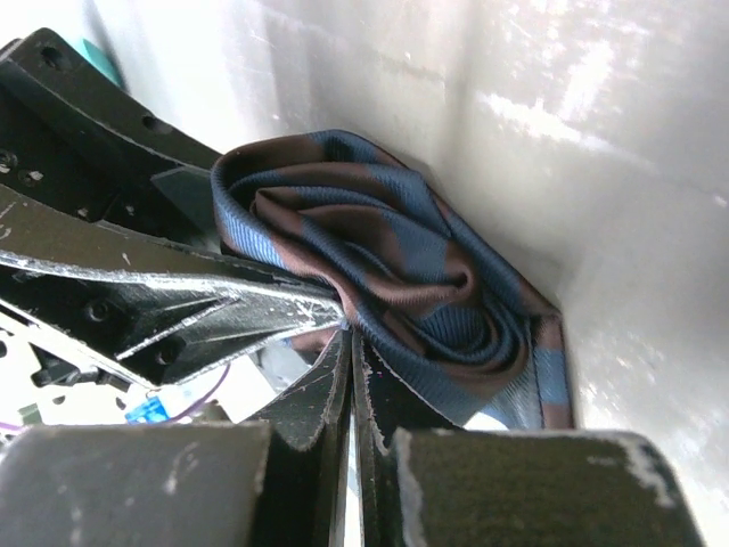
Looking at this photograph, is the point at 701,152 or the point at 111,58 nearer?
the point at 701,152

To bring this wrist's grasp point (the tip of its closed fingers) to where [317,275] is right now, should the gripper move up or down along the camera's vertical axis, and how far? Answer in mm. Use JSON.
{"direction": "up", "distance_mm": 21}

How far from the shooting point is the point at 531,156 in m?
0.101

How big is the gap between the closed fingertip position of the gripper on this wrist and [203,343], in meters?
0.057

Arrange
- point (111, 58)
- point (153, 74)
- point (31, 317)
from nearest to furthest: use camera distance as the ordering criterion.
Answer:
point (31, 317) < point (153, 74) < point (111, 58)

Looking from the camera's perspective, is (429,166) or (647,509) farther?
(429,166)

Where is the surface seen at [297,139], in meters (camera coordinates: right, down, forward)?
(-0.022, -0.045, 0.147)

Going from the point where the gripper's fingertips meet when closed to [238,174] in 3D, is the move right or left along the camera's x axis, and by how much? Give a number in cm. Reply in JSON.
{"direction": "left", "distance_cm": 3.6}

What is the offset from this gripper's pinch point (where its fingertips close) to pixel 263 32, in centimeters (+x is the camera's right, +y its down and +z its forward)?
(-3.4, -11.1, 1.6)

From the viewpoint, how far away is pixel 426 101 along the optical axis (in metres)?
0.118

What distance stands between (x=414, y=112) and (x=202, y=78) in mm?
156

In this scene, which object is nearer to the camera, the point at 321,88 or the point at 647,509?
the point at 647,509

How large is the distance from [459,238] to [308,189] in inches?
1.93

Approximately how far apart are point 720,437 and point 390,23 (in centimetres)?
12.5

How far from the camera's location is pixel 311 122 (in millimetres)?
168

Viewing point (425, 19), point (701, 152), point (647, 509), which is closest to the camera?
point (647, 509)

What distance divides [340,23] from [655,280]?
10.8cm

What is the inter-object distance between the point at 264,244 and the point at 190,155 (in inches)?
2.11

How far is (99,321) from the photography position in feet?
0.476

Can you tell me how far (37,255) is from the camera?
4.54 inches

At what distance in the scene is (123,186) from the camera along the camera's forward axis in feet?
0.540

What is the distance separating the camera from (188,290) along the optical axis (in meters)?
0.134

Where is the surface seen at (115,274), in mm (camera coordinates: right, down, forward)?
(-69, -1, 122)

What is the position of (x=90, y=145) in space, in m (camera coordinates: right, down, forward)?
(-0.093, -0.045, 0.150)

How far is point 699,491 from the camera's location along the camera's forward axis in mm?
107

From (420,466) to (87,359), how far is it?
15.4cm

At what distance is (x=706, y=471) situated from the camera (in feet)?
0.336
